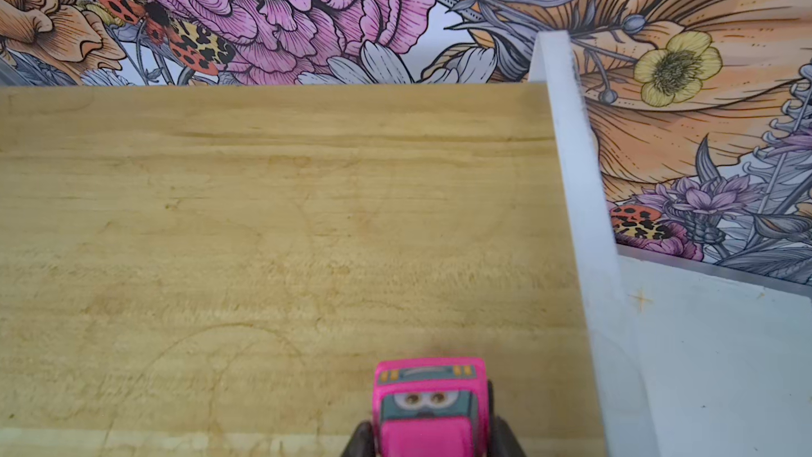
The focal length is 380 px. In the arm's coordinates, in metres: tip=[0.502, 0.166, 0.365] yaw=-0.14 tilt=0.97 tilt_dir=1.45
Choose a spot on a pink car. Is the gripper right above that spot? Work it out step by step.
Pink car: at (431, 394)
Spot straight below the gripper: (427, 440)
Error right in the picture ≈ 0.002 m
Error up in the picture ≈ 0.009 m
Picture right, in the arm's axes = (cos(yaw), sin(yaw)) = (cos(-0.14), sin(-0.14)) = (0.990, -0.140)
Picture up, in the arm's axes = (-sin(yaw), cos(yaw)) = (0.140, 0.990)
Move = error right * picture right + error up * picture up = 0.002 * (0.990, -0.140) + 0.009 * (0.140, 0.990) = (0.003, 0.009) m
New position = tip + move = (0.502, 0.166) + (0.003, 0.009) = (0.505, 0.175) m
Length of the move = sqrt(0.003^2 + 0.009^2) = 0.009 m
Lined up (within 0.02 m)? 0.009 < 0.02, so yes
